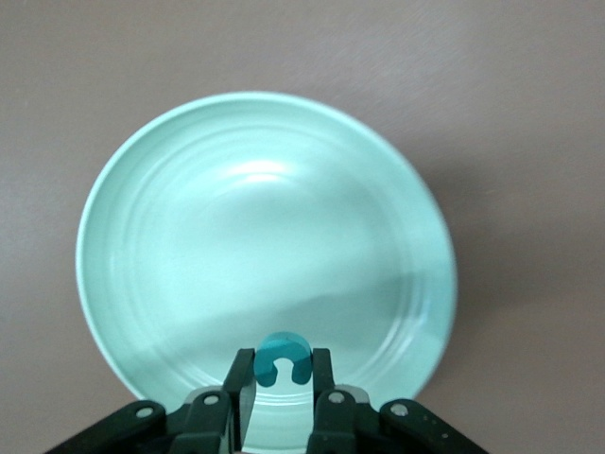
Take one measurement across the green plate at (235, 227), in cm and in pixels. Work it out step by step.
Physical span: about 19.2 cm
Edges: (75, 252), (452, 249)
Apparent span = sqrt((452 - 75)^2 + (252 - 249)^2) = 377 px
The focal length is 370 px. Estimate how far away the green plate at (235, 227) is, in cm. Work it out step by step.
Depth = focal length * physical span / apparent span = 370 * 19.2 / 377 = 18.8 cm
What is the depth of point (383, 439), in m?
0.105
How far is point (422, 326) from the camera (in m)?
0.190
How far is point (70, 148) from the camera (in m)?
0.207
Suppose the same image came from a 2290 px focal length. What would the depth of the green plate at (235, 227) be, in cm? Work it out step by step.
Depth = focal length * physical span / apparent span = 2290 * 19.2 / 377 = 116.6 cm
